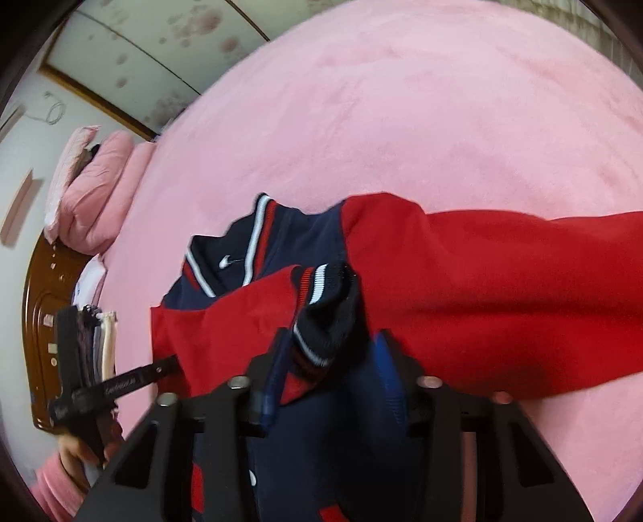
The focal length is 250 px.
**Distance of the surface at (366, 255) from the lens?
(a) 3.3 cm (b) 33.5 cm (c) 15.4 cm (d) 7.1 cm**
c

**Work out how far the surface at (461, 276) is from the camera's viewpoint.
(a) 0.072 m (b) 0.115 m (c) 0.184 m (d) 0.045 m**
b

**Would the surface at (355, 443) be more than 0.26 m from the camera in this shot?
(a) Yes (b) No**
b

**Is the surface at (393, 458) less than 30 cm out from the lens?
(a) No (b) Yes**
b

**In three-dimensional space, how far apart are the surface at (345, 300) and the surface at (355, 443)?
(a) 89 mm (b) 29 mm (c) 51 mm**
a

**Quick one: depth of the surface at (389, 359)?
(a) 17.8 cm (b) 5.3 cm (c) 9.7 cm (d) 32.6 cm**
c

